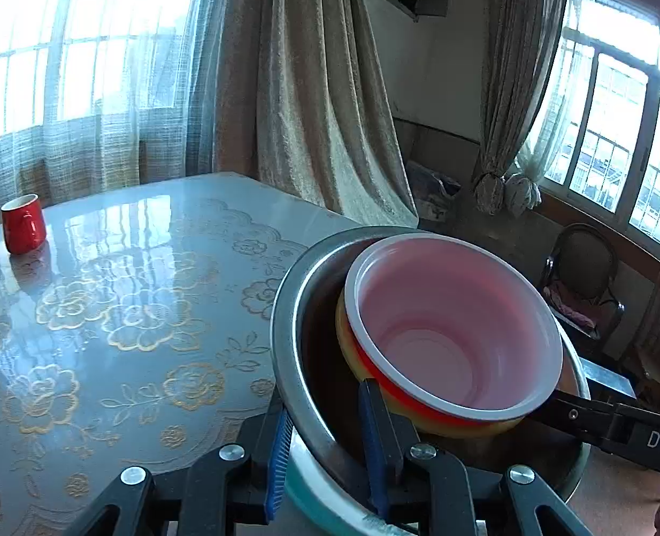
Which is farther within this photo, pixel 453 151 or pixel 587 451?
pixel 453 151

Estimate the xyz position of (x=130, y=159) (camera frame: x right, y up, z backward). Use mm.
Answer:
(-661, 382, -912)

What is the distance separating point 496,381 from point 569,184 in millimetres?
2277

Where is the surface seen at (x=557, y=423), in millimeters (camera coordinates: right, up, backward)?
(107, -69, -113)

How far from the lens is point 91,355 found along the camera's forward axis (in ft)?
0.845

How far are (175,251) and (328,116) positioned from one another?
806mm

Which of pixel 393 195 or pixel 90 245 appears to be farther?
pixel 393 195

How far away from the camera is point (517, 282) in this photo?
0.544 feet

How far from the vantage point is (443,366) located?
16.7cm

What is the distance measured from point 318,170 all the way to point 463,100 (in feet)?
4.842

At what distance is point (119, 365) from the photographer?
10.20 inches

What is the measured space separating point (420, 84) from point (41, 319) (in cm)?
245.8

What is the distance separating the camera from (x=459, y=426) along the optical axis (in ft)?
0.335

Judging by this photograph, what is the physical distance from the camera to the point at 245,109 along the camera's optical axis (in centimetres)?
100.4

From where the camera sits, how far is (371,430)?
0.084 meters

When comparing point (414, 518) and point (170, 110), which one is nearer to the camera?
point (414, 518)

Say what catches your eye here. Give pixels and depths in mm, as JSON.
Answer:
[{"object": "yellow bowl", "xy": [354, 357], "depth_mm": 120}, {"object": "counter", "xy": [114, 303], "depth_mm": 336}, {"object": "stainless steel bowl", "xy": [290, 357], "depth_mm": 111}, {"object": "red bowl", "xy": [445, 324], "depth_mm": 182}, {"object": "teal bowl", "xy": [328, 512], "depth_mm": 153}]

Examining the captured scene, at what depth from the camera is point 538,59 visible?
1415 mm
